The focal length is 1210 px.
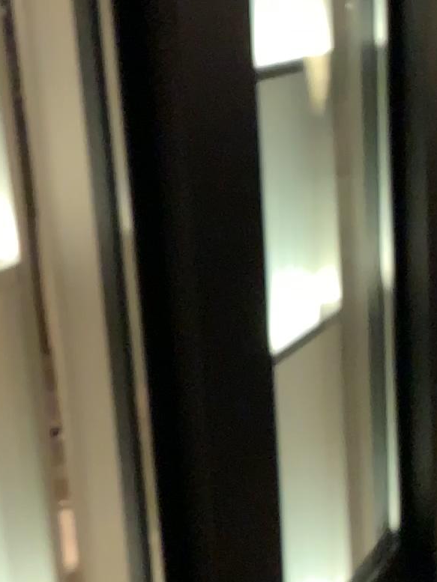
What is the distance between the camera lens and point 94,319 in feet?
5.51

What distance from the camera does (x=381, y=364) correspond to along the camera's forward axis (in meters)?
2.63

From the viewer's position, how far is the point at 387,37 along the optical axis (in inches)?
96.5

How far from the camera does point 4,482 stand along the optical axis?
1.74 m

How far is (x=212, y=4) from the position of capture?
1614 millimetres

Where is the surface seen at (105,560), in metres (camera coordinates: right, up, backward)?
(-0.17, -0.40, -1.81)

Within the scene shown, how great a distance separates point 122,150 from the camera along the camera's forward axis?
1578mm

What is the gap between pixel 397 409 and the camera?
2658 mm

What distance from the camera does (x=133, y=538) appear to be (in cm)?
177

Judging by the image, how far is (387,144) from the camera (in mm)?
2525
